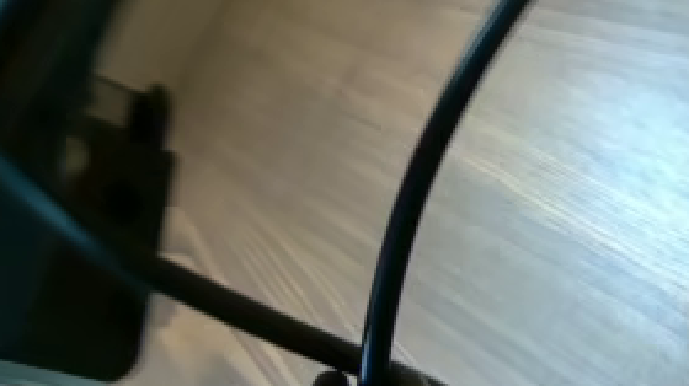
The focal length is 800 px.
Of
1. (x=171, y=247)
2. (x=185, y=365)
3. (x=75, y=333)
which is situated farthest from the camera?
(x=171, y=247)

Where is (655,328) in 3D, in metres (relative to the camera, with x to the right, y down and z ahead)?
(0.166, 0.072, 0.427)

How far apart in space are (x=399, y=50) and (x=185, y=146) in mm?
285

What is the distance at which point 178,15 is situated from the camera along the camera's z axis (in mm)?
852

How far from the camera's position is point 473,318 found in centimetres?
51.1

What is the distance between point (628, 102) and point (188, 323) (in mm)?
427

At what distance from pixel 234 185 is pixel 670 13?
1.360 ft

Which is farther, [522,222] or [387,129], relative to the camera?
[387,129]

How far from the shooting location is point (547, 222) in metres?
0.50

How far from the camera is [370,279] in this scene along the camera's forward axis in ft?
1.92

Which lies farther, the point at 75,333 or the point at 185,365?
the point at 185,365

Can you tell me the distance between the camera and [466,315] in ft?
1.69

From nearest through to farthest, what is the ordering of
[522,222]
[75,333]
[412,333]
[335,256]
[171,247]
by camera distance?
[75,333] < [522,222] < [412,333] < [335,256] < [171,247]

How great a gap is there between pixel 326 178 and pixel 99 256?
52.7cm

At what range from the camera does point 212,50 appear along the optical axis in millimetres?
860

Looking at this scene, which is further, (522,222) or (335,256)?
(335,256)

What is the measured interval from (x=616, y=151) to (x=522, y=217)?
7.2cm

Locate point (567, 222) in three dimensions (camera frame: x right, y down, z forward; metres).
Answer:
(0.136, 0.017, 0.486)

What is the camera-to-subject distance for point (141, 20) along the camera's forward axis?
2.742ft

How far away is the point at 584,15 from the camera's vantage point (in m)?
0.53

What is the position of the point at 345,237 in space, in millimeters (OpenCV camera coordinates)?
(2, 33, 617)

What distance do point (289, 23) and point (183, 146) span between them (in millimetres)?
172

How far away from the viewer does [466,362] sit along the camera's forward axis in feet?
1.66
